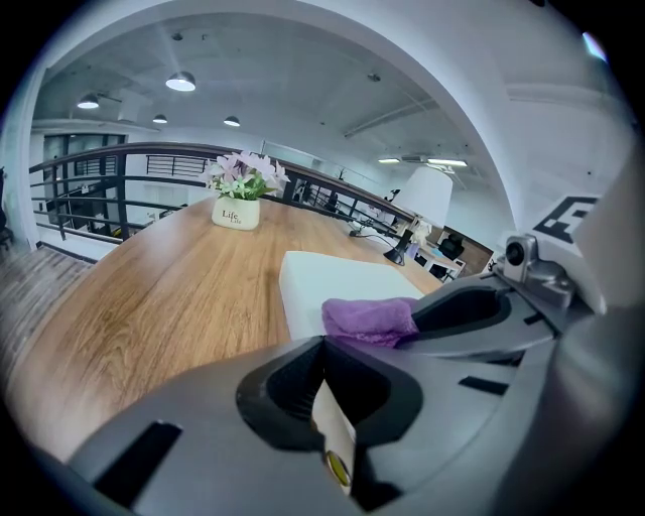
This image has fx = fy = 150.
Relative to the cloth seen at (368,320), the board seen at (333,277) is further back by 10.8 cm.
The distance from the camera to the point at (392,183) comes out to 543.4 cm.
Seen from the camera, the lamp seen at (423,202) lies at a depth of 43.5 cm.
